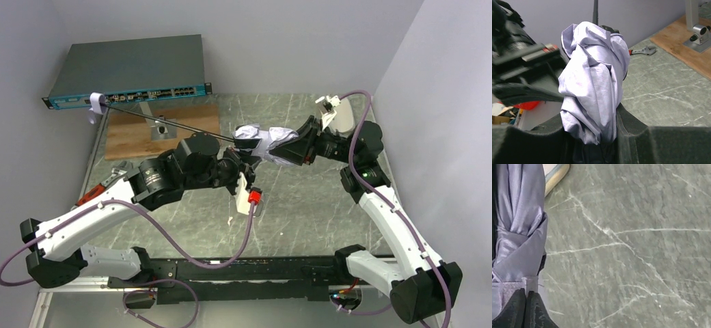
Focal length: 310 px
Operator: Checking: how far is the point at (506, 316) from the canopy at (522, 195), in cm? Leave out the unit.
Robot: 7.2
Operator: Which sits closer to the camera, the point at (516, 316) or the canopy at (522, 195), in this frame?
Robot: point at (516, 316)
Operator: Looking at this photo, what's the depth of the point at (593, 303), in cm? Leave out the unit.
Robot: 65.5
